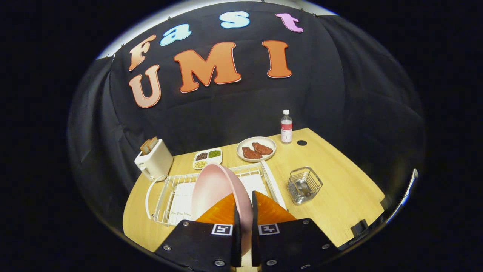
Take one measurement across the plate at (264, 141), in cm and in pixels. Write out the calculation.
Physical span ≈ 19.6 cm
Edges: (236, 149), (276, 149)
Span in pixels = 276 - 236 = 40 px
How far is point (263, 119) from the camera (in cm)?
72.7
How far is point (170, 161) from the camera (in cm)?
57.1
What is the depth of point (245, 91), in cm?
62.5
